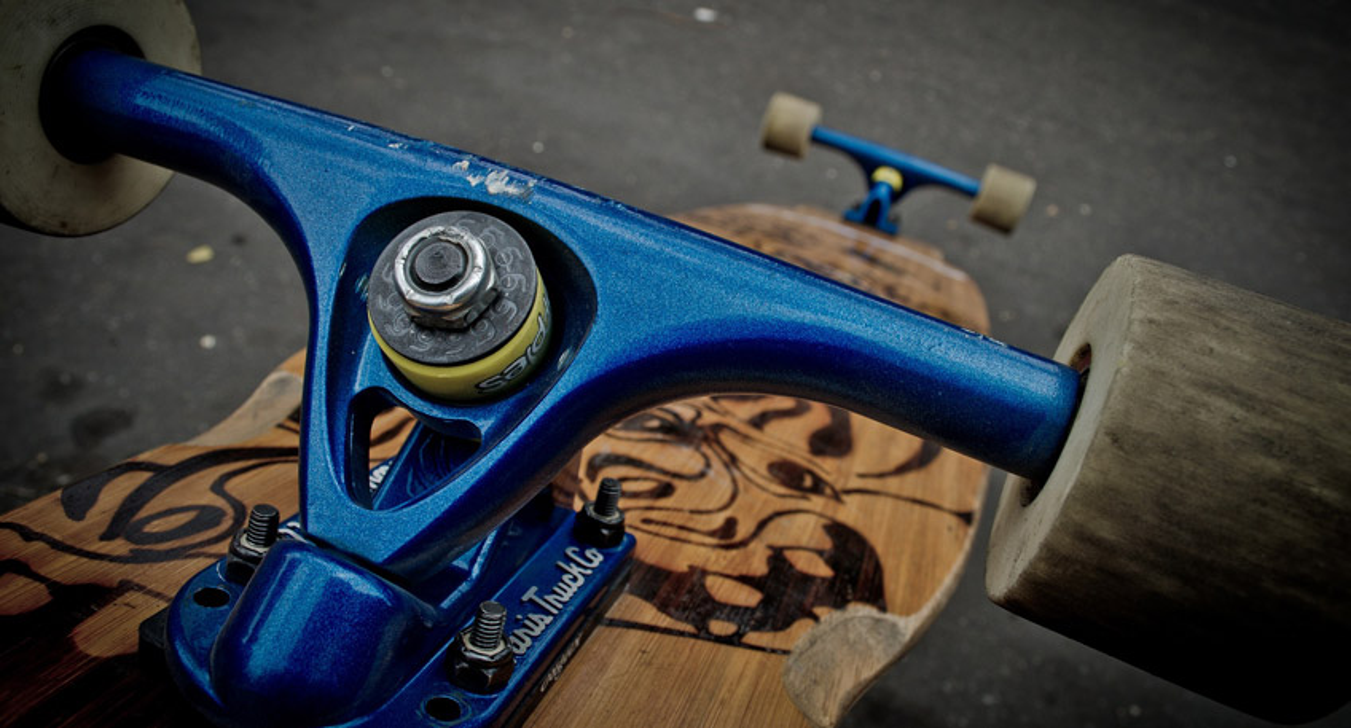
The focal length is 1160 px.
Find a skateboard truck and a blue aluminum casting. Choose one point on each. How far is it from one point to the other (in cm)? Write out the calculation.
Skateboard truck: pixel (894, 169), depth ≈ 105.8 cm
Blue aluminum casting: pixel (894, 161), depth ≈ 105.1 cm
Gap across the image ≈ 0.6 cm
Depth gap = 105.8 − 105.1 = 0.7 cm
Distance = √(gap across the image² + depth gap²) = √(0.6² + 0.7²) = 0.9 cm
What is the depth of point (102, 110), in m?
0.40
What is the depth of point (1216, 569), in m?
0.30
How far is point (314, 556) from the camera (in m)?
0.33
